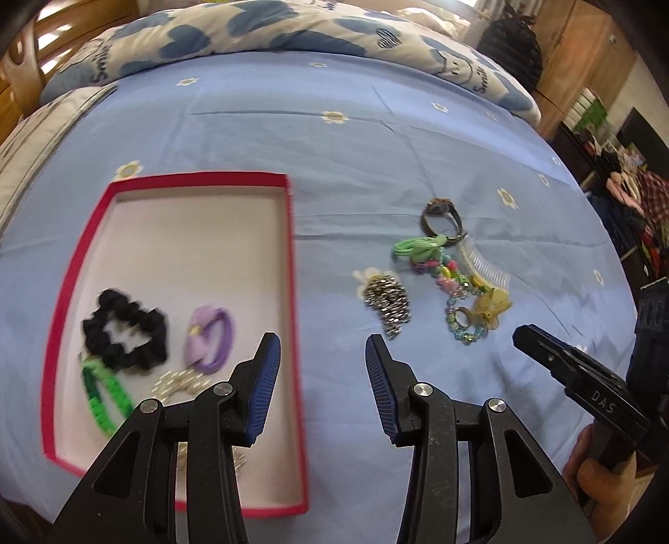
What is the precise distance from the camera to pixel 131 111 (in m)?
0.31

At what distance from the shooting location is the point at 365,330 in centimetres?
20.2

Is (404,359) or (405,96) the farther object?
(405,96)

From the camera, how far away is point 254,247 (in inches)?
8.84

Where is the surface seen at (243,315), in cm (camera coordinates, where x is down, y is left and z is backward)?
(3.1, 6.1, -19.2)

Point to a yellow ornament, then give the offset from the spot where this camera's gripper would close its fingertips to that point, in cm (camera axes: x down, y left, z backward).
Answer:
(491, 307), offset (-0.4, -16.2, -7.7)

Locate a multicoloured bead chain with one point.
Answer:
(443, 272)

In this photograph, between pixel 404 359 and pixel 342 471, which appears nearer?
pixel 342 471

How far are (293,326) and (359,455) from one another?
0.350ft

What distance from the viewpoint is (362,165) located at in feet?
1.01

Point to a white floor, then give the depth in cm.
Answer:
[202, 244], 21.6 cm

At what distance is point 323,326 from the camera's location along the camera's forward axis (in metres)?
0.20

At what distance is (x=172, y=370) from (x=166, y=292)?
0.07 m

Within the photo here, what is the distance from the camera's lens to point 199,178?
23.3 centimetres

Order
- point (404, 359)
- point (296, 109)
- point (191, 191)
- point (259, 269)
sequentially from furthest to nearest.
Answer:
1. point (296, 109)
2. point (191, 191)
3. point (259, 269)
4. point (404, 359)

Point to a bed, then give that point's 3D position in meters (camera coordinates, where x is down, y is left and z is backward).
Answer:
[376, 138], at (-0.208, -0.082, -0.347)

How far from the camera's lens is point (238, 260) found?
21.5 cm

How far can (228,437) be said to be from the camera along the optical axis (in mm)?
62

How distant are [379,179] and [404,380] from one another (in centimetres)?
27.0

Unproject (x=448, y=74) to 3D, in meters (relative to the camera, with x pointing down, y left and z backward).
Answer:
(-0.676, -0.424, -0.590)

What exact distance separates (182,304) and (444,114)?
63.7 cm
